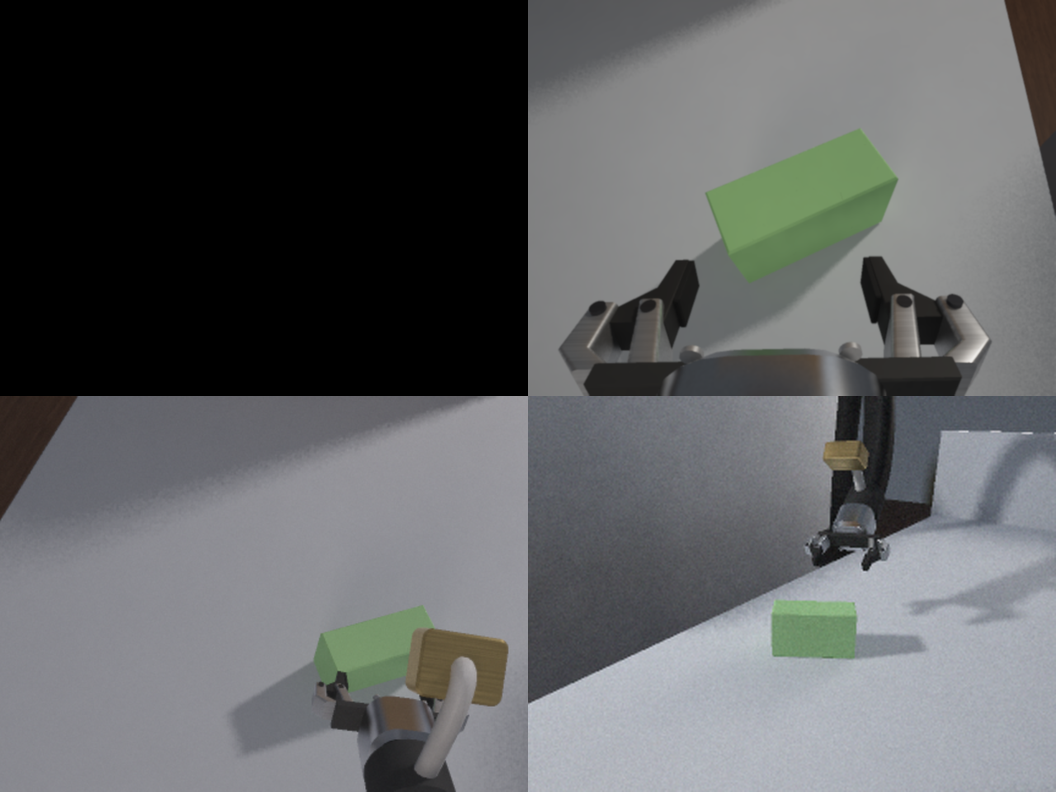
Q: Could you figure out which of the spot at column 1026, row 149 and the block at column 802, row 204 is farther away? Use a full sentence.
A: Of the spot at column 1026, row 149 and the block at column 802, row 204, the more remote from the camera is the spot at column 1026, row 149.
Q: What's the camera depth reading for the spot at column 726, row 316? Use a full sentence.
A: The depth of the spot at column 726, row 316 is 8.3 inches.
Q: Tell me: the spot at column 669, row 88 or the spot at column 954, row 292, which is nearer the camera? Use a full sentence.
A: Out of the spot at column 669, row 88 and the spot at column 954, row 292, closest to the camera is the spot at column 954, row 292.
